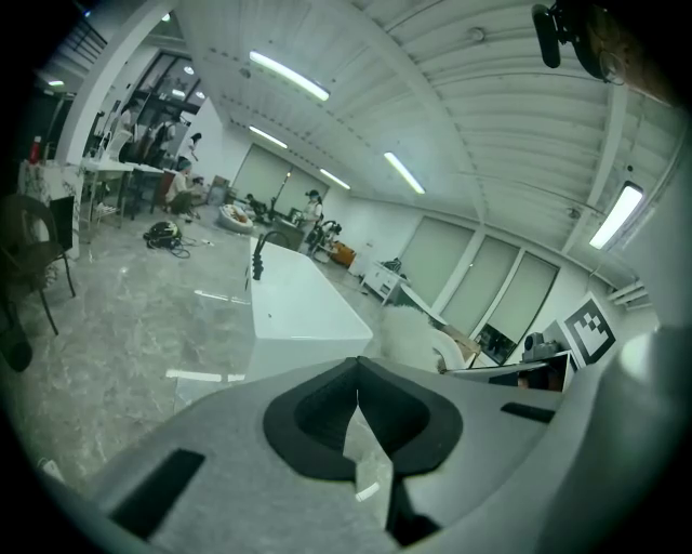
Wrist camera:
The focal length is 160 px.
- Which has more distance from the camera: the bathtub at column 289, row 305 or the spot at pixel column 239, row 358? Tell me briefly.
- The bathtub at column 289, row 305 is farther.
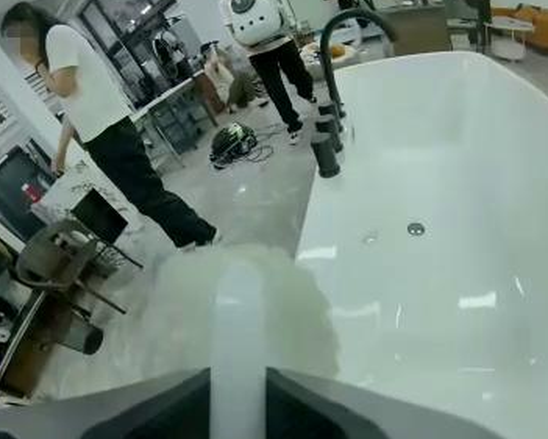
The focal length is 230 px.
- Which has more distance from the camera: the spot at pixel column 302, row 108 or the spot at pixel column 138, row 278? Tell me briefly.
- The spot at pixel column 302, row 108 is farther.
